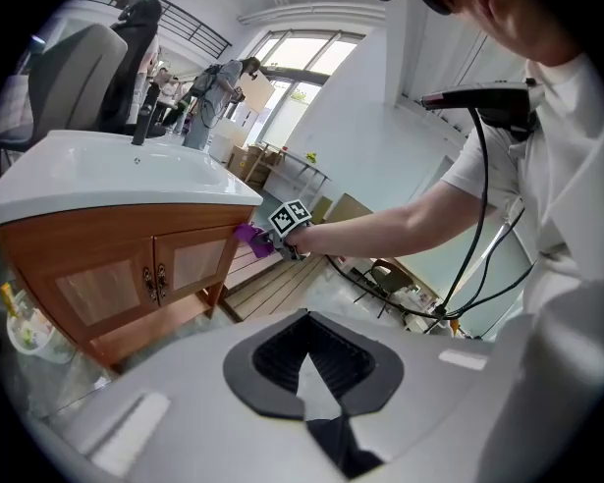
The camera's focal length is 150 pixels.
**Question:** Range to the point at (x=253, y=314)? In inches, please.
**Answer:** The camera is 34.8 inches from the point at (x=253, y=314).

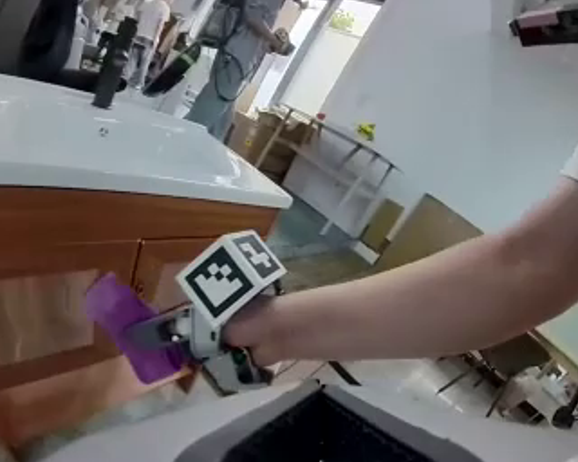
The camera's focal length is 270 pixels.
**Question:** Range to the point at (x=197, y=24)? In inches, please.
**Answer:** The camera is 164.3 inches from the point at (x=197, y=24).

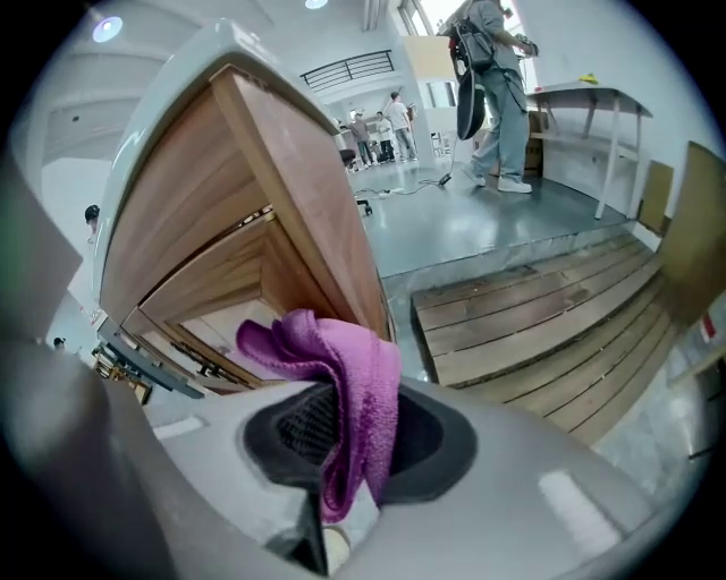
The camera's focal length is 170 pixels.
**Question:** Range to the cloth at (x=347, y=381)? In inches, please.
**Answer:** The camera is 3.4 inches from the cloth at (x=347, y=381).

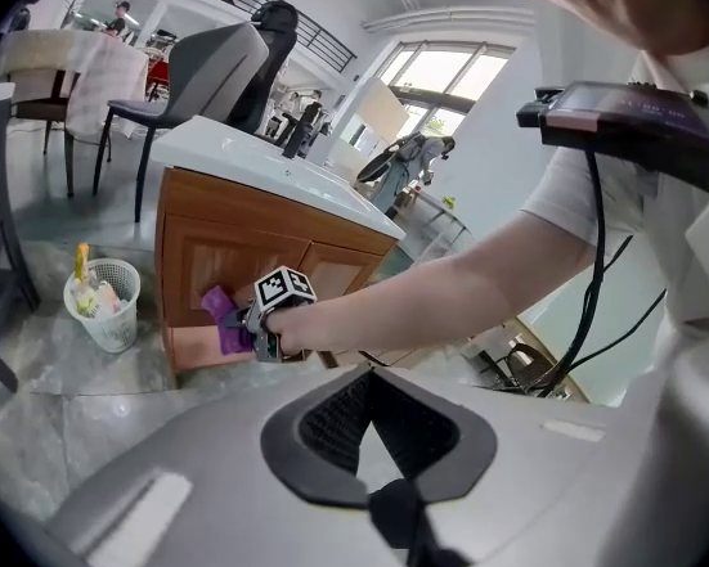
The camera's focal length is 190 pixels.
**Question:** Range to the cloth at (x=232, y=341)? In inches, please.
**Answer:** The camera is 13.9 inches from the cloth at (x=232, y=341).

